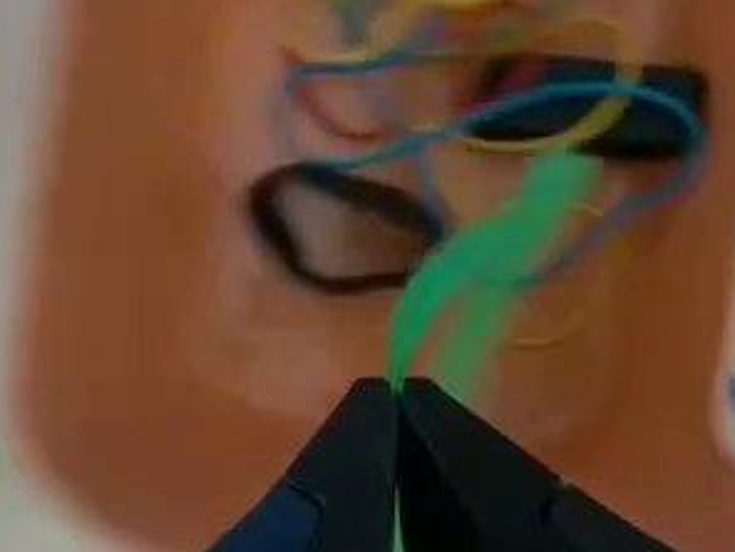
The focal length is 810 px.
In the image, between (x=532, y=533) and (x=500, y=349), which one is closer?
(x=532, y=533)

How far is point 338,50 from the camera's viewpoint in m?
0.22

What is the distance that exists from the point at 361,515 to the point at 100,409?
0.566 ft

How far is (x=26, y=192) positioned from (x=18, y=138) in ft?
0.05

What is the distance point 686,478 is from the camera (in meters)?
0.17

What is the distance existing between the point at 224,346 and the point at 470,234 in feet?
0.24

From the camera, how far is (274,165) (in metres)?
0.22

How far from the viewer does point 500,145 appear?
209mm

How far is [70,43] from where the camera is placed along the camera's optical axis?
0.22 metres

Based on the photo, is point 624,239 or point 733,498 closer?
point 733,498

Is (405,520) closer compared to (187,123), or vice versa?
(405,520)

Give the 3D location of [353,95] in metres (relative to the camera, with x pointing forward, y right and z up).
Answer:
(0.217, -0.004, 0.048)

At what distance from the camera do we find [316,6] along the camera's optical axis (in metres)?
0.22

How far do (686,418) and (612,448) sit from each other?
0.097 feet

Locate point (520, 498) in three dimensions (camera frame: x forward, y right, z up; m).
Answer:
(0.072, 0.013, -0.019)

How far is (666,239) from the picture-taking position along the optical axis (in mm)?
201

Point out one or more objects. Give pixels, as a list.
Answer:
- green rubber band (480,272)

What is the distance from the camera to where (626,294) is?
21.5 centimetres
